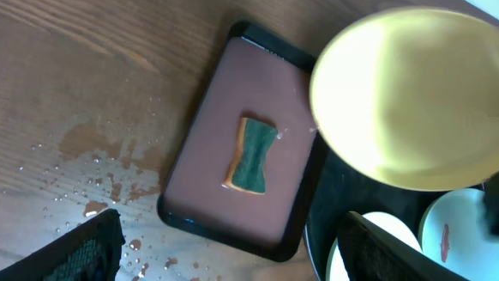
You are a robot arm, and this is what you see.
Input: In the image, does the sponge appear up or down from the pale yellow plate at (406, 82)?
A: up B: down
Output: B
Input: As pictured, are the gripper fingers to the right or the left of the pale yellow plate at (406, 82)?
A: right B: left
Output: B
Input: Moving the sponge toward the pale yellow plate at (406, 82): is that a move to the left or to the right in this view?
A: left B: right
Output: B
